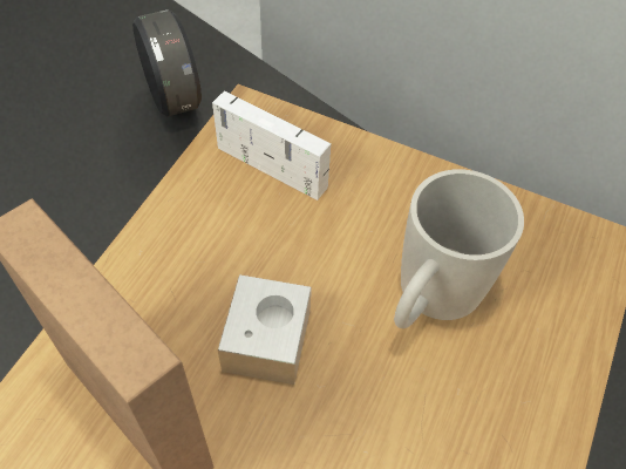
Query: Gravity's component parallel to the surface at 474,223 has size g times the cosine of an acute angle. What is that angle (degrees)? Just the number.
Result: 4
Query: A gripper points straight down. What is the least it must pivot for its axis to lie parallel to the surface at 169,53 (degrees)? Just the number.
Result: 51
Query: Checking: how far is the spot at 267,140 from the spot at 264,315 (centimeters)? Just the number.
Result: 15
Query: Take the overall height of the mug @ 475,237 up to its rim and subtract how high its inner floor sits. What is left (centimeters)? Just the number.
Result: 8
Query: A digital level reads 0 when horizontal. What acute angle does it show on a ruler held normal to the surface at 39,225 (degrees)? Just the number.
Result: 90
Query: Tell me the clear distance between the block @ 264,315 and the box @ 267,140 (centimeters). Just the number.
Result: 10
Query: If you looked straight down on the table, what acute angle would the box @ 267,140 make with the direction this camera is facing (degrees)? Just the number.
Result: 60
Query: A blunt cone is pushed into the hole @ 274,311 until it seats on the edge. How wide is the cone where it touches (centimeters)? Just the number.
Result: 3
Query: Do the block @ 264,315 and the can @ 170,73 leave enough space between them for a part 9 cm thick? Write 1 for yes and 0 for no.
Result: 1
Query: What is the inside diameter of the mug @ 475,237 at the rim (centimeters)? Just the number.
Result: 7
